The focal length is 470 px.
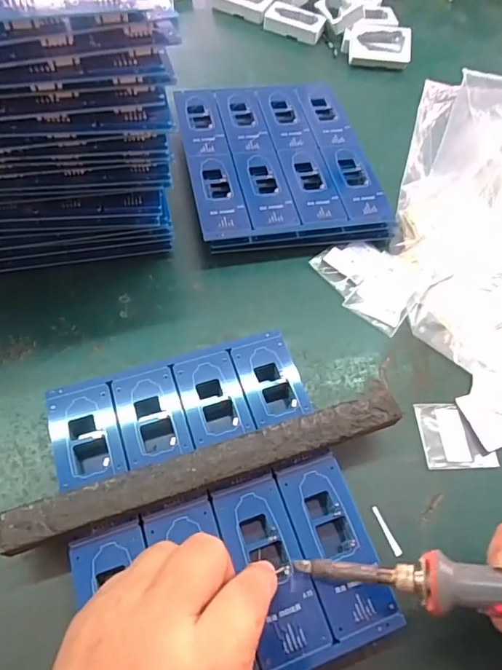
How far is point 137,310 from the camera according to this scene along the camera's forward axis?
0.358m

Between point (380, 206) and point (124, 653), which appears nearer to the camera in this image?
point (124, 653)

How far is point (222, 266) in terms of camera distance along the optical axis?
387 mm

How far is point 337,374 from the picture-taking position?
34.7 centimetres

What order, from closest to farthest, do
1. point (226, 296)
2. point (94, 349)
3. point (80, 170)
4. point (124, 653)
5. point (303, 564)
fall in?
point (124, 653) < point (303, 564) < point (80, 170) < point (94, 349) < point (226, 296)

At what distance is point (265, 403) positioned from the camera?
0.311 meters

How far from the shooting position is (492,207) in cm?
35.5

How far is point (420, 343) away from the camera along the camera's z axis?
1.204 feet

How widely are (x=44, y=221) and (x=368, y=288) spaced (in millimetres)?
249

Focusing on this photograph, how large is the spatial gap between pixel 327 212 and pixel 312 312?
0.291 ft

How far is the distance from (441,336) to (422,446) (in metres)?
0.092

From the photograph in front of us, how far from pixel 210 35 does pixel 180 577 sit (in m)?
0.588

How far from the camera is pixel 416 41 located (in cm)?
58.5

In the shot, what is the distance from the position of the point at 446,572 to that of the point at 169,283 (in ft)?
0.876

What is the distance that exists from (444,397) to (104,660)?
0.268 meters

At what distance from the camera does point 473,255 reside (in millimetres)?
366

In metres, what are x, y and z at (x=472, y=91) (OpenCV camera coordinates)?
(0.154, -0.170, 0.327)

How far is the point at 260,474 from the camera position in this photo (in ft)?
0.946

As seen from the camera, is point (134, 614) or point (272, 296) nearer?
point (134, 614)

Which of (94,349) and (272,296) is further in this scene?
(272,296)

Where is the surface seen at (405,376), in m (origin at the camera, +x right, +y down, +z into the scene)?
(0.116, 0.031, 0.352)

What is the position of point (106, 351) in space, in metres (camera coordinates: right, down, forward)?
(-0.104, 0.012, 0.338)

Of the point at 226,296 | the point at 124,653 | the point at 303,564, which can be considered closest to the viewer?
the point at 124,653
